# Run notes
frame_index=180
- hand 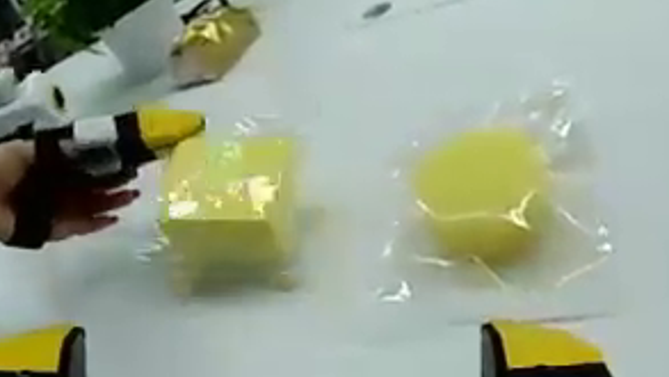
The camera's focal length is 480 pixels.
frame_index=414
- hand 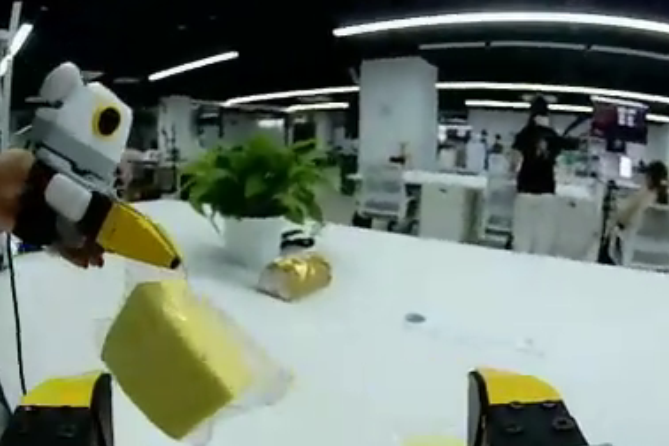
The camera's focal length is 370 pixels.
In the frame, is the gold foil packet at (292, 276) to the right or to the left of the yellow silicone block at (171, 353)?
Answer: right
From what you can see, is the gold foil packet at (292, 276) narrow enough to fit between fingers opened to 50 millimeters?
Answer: no
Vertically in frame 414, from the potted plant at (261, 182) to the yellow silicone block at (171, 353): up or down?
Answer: down
